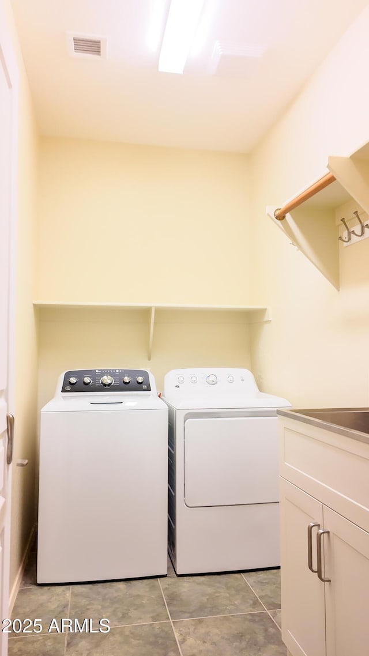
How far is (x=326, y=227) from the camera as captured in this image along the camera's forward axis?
7.14 ft

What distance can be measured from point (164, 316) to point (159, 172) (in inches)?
40.5

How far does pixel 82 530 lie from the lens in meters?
2.28

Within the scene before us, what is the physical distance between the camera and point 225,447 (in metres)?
2.43

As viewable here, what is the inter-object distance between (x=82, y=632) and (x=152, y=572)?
0.53 metres

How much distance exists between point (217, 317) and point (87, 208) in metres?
1.19

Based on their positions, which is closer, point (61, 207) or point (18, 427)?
point (18, 427)

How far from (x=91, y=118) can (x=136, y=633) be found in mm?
2785

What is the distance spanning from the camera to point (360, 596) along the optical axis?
1.19 meters

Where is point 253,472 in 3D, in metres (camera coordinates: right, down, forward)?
(0.37, 0.77, 2.44)

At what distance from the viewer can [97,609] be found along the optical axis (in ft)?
6.64

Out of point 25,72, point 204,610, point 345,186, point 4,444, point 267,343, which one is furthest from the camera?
point 267,343

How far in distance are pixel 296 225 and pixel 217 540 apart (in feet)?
5.34

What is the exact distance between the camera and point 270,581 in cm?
229

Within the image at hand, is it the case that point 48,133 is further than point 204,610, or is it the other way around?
point 48,133

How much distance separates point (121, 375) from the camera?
277cm

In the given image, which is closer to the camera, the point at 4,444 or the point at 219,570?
the point at 4,444

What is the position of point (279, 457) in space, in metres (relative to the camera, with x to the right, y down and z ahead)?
(0.36, 0.49, 1.73)

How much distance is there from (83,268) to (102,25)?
1.46 metres

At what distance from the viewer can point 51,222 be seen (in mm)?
3115

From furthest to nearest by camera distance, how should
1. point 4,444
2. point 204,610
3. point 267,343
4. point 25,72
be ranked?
1. point 267,343
2. point 25,72
3. point 204,610
4. point 4,444

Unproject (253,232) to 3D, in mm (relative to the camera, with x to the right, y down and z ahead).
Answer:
(501, -693, 3354)

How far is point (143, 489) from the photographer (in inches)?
93.1
